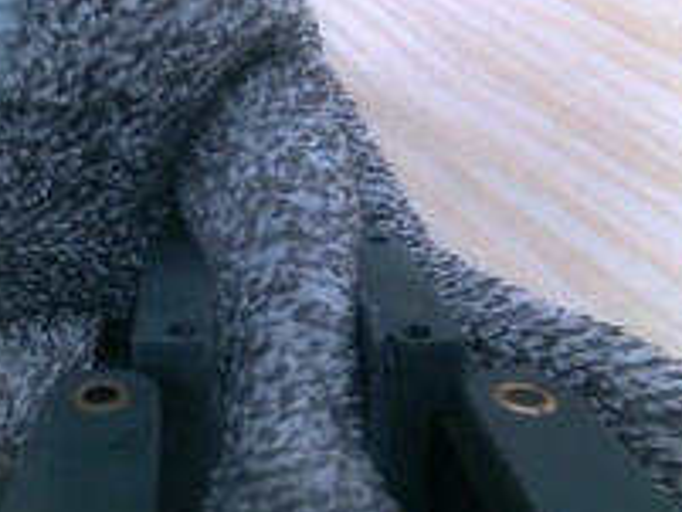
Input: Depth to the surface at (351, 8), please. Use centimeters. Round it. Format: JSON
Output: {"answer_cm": 16}
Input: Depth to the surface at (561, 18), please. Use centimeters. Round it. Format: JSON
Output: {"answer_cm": 17}
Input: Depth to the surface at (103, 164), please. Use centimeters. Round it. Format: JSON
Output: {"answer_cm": 8}
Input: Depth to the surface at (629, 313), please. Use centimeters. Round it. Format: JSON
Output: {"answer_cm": 14}
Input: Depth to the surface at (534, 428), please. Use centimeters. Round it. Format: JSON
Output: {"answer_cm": 7}
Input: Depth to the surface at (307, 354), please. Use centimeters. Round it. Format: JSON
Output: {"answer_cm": 8}
